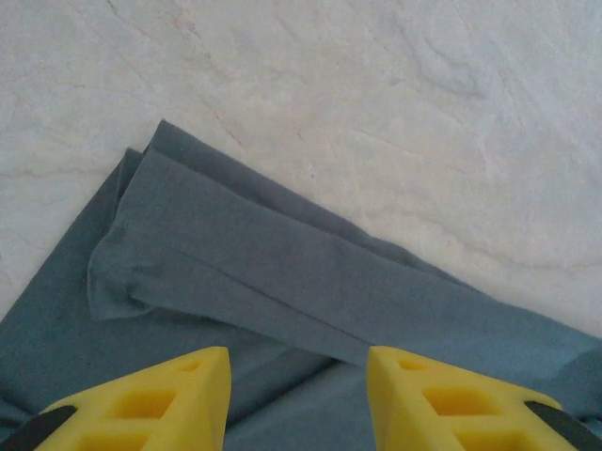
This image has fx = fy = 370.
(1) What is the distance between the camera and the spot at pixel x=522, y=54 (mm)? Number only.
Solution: 313
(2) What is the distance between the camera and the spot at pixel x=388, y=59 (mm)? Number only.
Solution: 270
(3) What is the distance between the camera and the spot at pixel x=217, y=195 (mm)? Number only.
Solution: 198
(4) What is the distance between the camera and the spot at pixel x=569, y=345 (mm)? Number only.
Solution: 277
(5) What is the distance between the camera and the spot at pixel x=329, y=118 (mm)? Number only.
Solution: 252
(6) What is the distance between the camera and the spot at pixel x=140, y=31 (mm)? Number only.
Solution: 218
